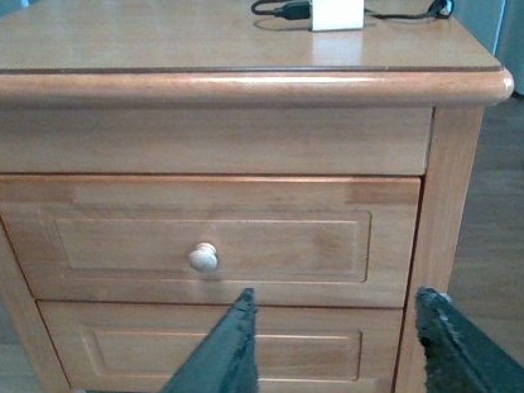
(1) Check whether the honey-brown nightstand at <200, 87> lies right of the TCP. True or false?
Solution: false
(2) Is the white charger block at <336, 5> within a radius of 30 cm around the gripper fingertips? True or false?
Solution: false
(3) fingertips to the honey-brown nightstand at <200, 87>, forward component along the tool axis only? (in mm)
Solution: about 275 mm
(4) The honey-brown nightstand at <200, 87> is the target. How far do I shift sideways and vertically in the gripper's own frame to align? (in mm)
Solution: left by 72 mm / down by 49 mm
